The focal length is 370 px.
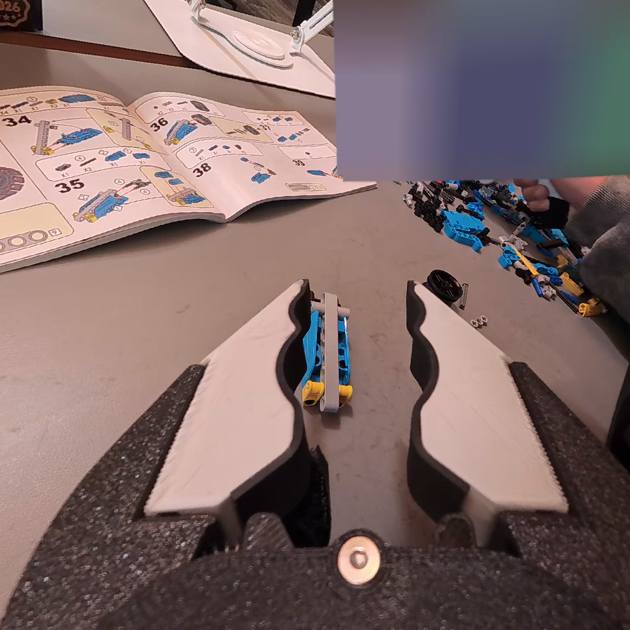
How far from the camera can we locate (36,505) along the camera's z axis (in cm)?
14.2

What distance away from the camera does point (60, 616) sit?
5.4 centimetres

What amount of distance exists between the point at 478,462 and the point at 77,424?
15.7cm

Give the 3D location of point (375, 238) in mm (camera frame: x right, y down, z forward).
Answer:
(55, -68, 321)

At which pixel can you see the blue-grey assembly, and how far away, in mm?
(328, 352), 200 mm

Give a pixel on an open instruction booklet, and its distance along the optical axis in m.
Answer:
(123, 170), 0.239 m

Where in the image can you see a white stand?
(238, 37)

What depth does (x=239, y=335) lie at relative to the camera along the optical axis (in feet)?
0.348

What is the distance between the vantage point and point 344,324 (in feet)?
0.706

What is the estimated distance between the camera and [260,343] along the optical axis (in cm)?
10.2

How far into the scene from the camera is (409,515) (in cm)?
17.9

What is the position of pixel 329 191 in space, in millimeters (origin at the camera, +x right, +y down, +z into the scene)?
(16, -111, 333)

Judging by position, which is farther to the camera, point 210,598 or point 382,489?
point 382,489

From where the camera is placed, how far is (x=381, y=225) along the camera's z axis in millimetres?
339

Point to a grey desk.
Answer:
[66,357]

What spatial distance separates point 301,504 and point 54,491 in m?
0.092

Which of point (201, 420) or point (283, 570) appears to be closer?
point (283, 570)

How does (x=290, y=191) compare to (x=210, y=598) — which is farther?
(x=290, y=191)

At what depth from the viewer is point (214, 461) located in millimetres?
72

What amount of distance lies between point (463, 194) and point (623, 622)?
1.523ft

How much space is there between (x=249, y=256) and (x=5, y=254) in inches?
4.62
